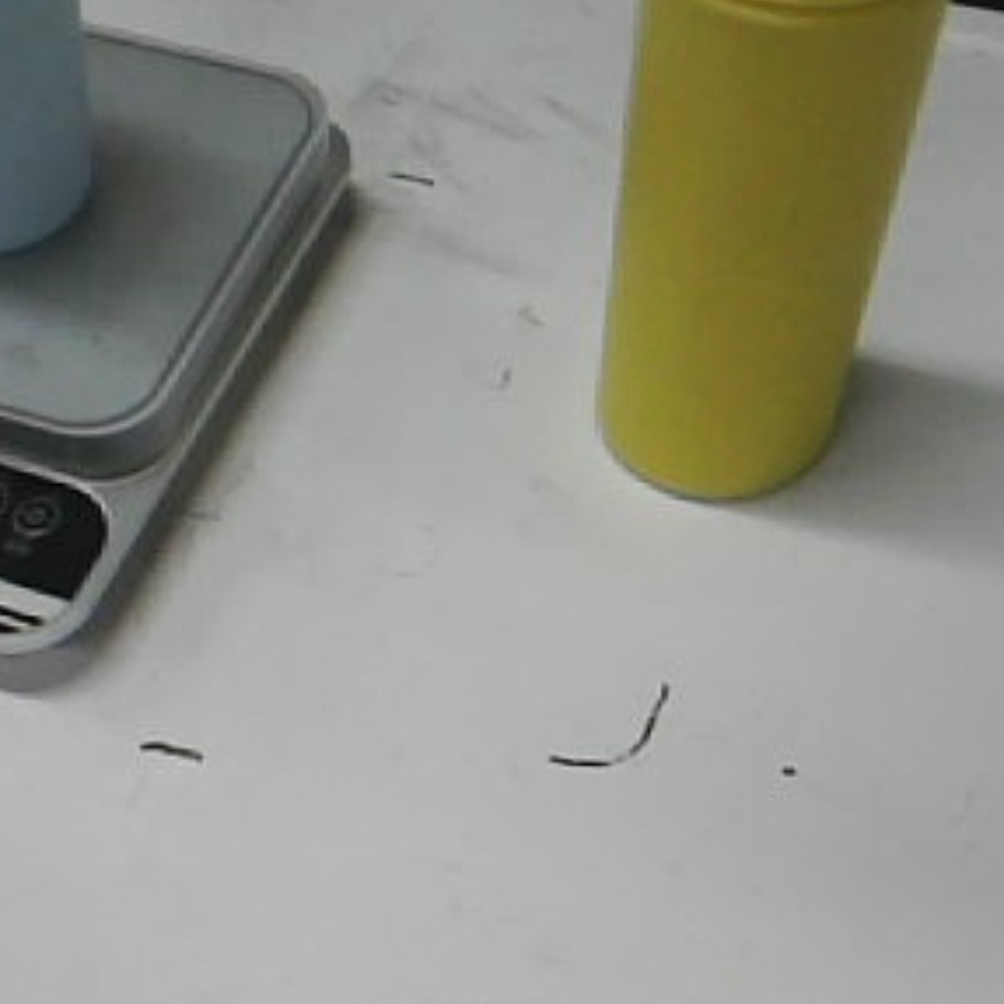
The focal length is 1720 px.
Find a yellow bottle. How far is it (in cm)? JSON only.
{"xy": [781, 68], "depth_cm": 33.5}
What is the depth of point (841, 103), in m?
0.344
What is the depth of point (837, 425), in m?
0.467
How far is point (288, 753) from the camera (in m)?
0.415
